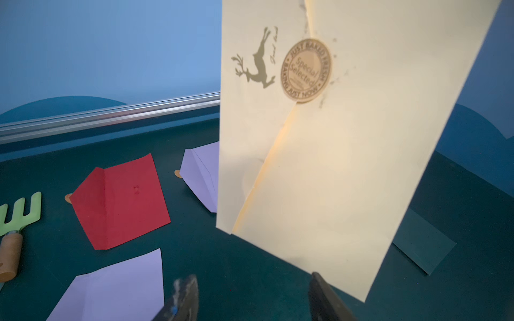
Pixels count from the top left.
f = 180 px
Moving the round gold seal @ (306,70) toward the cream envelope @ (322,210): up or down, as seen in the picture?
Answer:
Down.
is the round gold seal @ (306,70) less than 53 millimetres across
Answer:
Yes.
